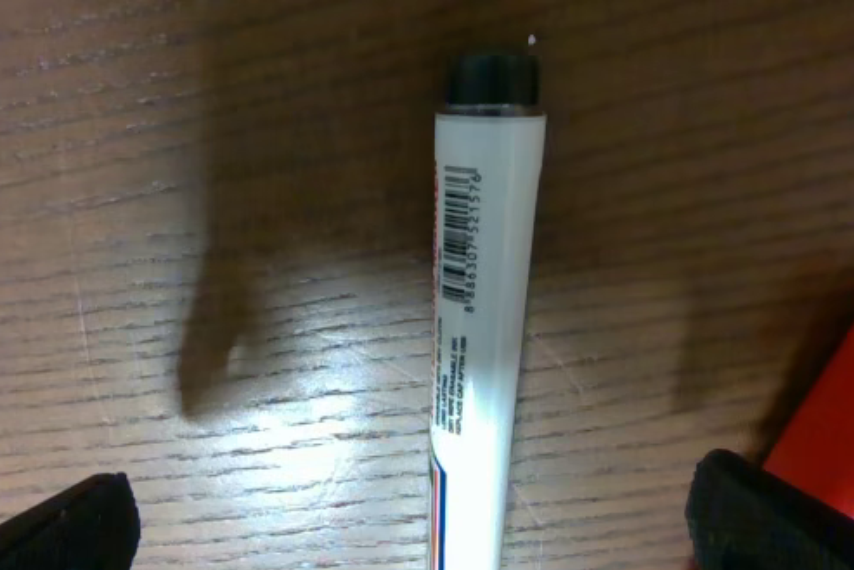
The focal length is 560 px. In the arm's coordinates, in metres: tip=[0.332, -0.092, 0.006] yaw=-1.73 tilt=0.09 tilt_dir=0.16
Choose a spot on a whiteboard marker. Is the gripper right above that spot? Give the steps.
Whiteboard marker: pixel (491, 122)
Where the gripper would land: (401, 449)
Gap right in the image: about 0.012 m
Gap up in the image: about 0.063 m
Image right, in the arm's axes = (cos(yaw), sin(yaw)) = (cos(-1.73), sin(-1.73)) = (-0.159, -0.987)
Image up, in the arm's axes = (-sin(yaw), cos(yaw)) = (0.987, -0.159)
Move = gap right * image right + gap up * image up = 0.012 * (-0.159, -0.987) + 0.063 * (0.987, -0.159) = (0.060, -0.022) m
Goal = tip + move = (0.332, -0.092) + (0.060, -0.022) = (0.392, -0.114) m
Distance to move = sqrt(0.060^2 + (-0.022)^2) = 0.064 m
Lined up (within 0.02 m)? 0.064 >= 0.02, so no
